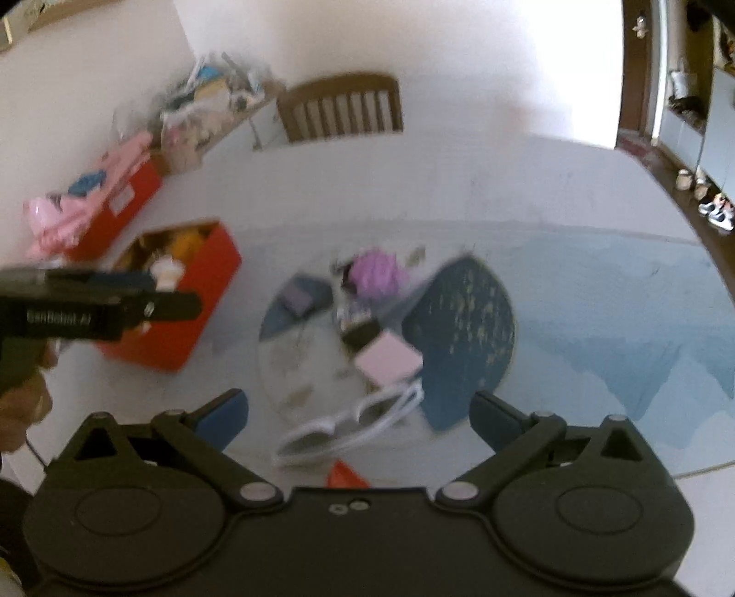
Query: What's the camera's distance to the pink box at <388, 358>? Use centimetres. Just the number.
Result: 27.6
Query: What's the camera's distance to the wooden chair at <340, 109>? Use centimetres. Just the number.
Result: 109.7
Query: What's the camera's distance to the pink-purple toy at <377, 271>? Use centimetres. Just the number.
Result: 29.9
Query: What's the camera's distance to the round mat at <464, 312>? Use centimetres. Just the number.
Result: 30.2
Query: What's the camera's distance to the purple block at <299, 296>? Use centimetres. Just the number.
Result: 34.3
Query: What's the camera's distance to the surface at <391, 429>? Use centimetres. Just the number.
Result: 24.9
